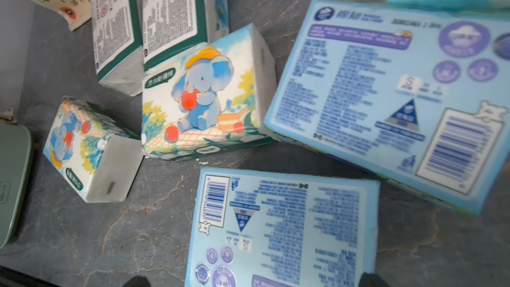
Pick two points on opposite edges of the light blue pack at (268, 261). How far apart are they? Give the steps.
Physical span ≈ 13.4 cm
Endpoints: (188, 255), (373, 270)
Span in the image = √((373 − 188)² + (270 − 255)²) = 186 px
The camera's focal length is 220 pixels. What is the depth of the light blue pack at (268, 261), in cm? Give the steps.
Distance = focal length × physical span ÷ span in the image = 220 × 13.4 ÷ 186 = 15.8 cm
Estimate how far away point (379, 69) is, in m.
0.135
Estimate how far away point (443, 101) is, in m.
0.119
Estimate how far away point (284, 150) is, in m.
0.222
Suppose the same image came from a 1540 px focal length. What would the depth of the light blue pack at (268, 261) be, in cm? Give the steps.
Distance = focal length × physical span ÷ span in the image = 1540 × 13.4 ÷ 186 = 110.9 cm
